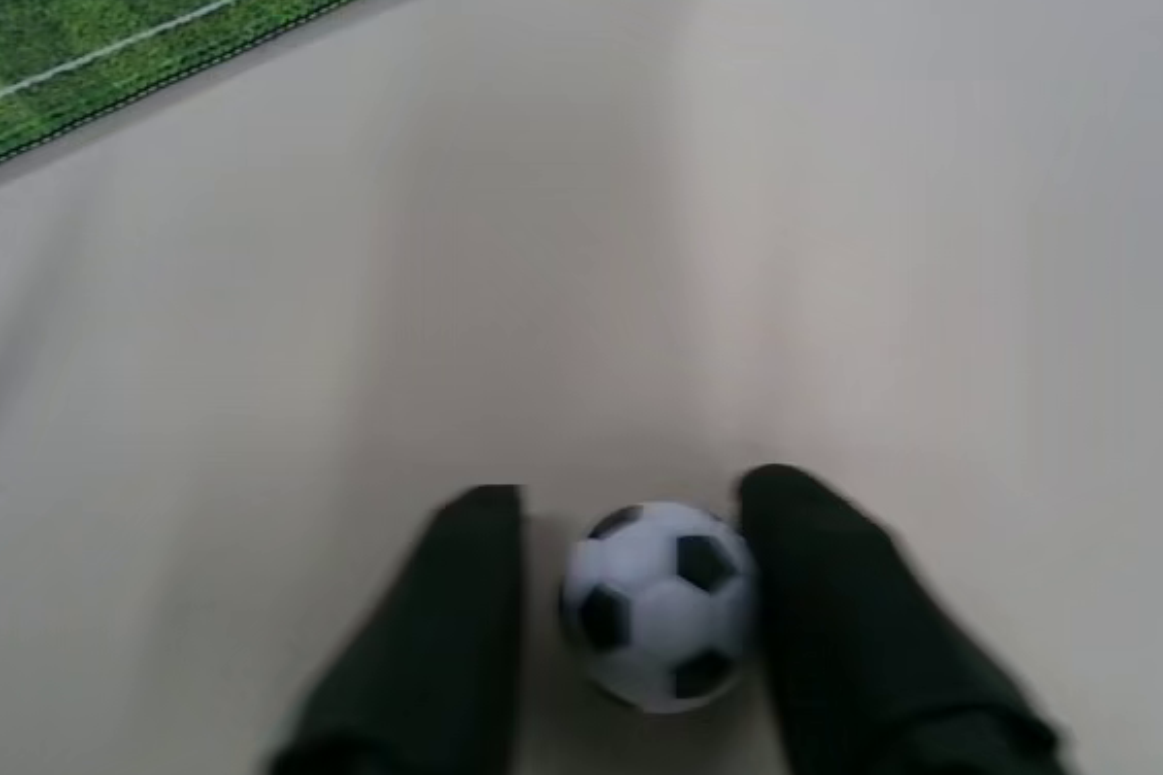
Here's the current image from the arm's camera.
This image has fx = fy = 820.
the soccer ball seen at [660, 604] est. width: 20 millimeters
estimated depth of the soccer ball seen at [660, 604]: 79 millimeters
